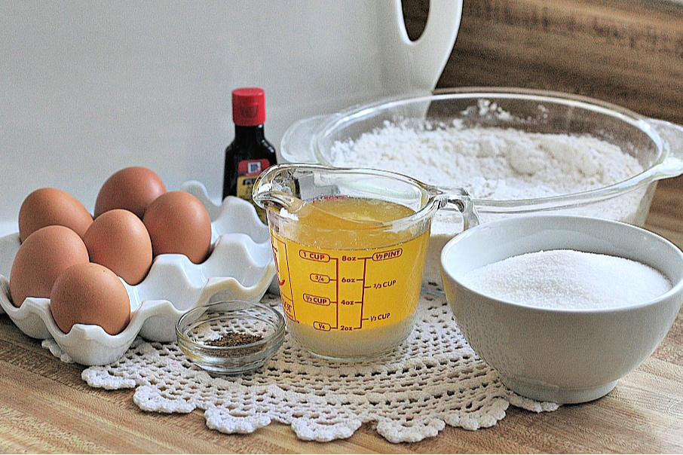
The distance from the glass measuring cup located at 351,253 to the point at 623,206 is 0.186 m.
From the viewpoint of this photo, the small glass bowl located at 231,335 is 0.630 m away.
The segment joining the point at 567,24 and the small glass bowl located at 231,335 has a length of 0.372 m.
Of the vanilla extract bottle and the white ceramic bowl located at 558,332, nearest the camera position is the white ceramic bowl.
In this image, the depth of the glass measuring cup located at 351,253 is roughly 0.596 m.
